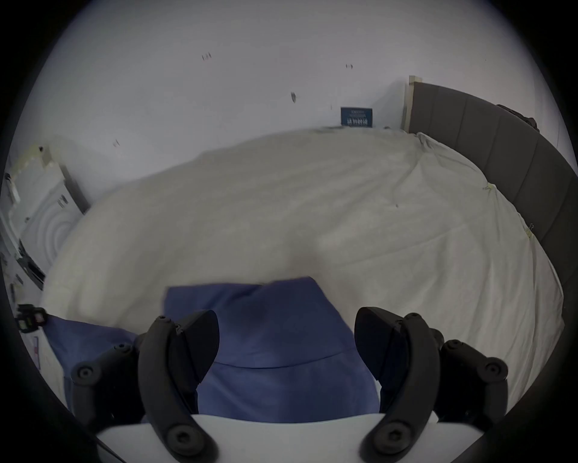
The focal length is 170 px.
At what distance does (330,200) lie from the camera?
0.30 meters

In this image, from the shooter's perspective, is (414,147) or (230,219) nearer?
(230,219)

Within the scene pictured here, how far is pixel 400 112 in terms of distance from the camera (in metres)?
0.65

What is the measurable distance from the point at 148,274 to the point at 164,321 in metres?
0.25

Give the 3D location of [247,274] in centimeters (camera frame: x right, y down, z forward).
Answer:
(-5.5, 5.7, 21.9)

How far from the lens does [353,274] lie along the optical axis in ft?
0.66

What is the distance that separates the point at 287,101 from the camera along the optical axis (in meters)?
0.61

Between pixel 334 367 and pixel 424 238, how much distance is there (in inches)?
9.05

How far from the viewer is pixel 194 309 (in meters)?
0.18

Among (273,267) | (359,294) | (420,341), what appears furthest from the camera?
(273,267)

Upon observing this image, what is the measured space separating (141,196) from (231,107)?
52.4 centimetres

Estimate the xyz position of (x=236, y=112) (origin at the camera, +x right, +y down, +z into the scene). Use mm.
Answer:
(-231, -525, 614)

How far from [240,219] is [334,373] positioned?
26.7 cm

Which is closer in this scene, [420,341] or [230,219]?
[420,341]

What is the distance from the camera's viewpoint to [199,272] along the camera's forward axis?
0.745ft

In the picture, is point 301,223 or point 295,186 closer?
point 301,223

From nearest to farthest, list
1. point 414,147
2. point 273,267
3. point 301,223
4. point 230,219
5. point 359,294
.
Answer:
1. point 359,294
2. point 273,267
3. point 301,223
4. point 230,219
5. point 414,147

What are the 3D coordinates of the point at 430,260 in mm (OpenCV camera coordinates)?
(207, 41, 194)

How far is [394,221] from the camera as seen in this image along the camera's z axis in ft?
0.82

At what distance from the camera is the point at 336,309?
0.18 meters

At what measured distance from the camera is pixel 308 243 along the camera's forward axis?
0.795 ft

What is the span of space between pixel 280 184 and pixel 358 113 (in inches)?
26.50

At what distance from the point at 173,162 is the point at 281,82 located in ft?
2.12
